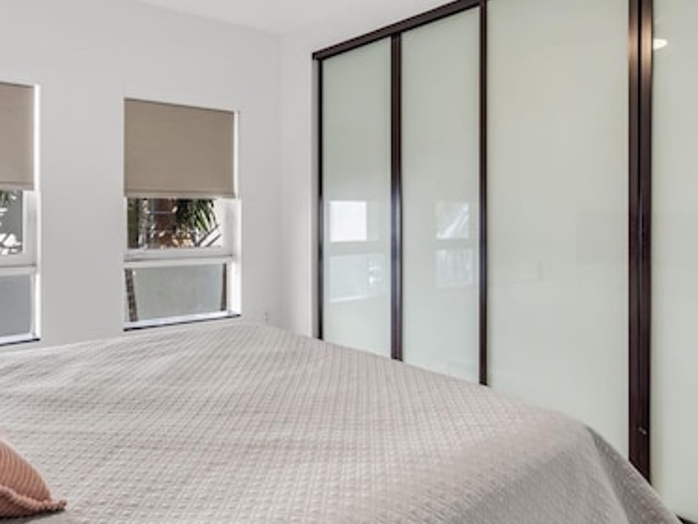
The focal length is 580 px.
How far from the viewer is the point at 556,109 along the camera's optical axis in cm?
282

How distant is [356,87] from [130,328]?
2.19 metres

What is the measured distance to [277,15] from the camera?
12.7 ft

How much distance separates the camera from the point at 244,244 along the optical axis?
165 inches

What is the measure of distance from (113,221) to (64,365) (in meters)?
1.63

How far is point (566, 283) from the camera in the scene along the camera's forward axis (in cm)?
284

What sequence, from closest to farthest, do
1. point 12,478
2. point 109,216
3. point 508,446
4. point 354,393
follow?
point 12,478 → point 508,446 → point 354,393 → point 109,216

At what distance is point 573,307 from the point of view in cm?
282

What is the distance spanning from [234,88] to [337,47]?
79 cm

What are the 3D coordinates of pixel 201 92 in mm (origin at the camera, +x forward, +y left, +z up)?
(3856, 1023, 1171)

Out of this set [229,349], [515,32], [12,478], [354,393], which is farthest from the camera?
[515,32]

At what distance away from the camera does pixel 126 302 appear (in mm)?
3692

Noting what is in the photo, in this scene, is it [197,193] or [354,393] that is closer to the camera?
[354,393]

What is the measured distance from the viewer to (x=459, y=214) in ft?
10.8

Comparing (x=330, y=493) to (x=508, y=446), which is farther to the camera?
(x=508, y=446)

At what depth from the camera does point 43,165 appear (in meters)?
3.21

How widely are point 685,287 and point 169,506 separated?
85.9 inches

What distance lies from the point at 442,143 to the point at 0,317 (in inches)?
109

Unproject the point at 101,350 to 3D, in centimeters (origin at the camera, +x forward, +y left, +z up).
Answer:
(224, 97, -34)

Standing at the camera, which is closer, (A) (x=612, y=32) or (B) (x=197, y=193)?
(A) (x=612, y=32)

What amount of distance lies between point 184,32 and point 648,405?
3408 millimetres

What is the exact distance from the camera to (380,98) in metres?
3.70

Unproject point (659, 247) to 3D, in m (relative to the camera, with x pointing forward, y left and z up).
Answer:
(2.51, -1.29, 0.07)
